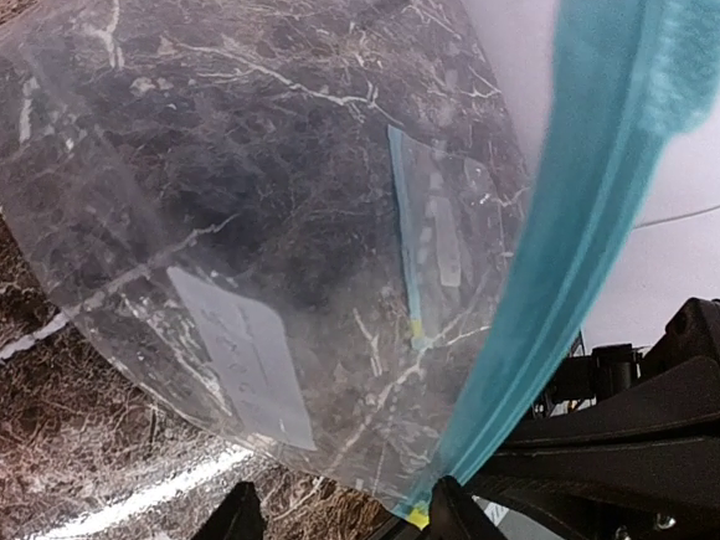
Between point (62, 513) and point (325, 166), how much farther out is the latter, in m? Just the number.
0.169

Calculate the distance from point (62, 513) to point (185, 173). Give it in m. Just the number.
0.192

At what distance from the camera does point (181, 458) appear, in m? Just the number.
0.192

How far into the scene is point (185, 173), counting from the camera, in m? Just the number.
0.225

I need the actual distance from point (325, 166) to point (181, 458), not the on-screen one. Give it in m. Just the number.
0.220

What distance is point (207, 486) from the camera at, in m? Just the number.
0.198

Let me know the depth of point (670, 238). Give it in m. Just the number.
0.590

